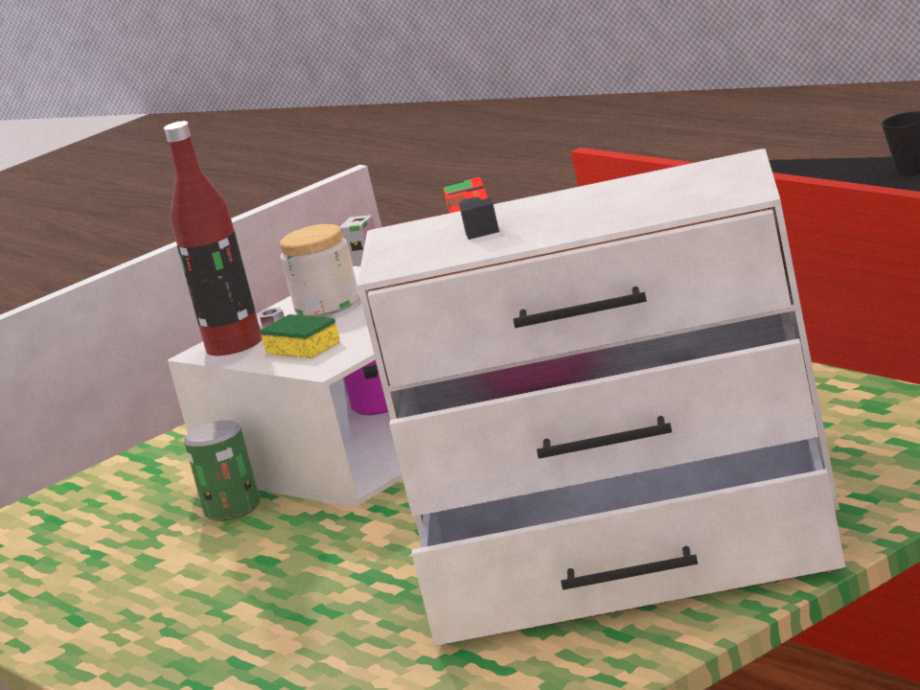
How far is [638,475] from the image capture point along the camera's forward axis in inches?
120.11

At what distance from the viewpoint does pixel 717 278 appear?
2922mm

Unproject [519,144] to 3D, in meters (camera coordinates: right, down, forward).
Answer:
(0.160, -0.535, 7.189)

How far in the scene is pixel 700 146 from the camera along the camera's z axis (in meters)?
6.794

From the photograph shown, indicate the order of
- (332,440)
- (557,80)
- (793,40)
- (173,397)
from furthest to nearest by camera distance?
(557,80) > (793,40) > (173,397) > (332,440)

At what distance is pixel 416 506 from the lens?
115.45 inches

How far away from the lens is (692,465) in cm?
304.5

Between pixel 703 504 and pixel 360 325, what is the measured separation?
0.757 metres

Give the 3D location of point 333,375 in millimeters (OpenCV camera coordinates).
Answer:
(-155, 37, 3307)

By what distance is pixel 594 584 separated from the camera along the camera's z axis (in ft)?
9.436

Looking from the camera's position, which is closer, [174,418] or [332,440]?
[332,440]

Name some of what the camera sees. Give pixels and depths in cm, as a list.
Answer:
- can [221, 470]: 337.3 cm
- bottle [210, 254]: 342.6 cm

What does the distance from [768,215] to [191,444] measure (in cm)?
86.2

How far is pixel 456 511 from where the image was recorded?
10.076 feet

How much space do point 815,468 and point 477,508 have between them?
402mm

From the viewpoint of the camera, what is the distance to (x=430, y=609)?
9.484 feet

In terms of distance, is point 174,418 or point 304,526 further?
point 174,418

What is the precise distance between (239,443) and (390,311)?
507 mm
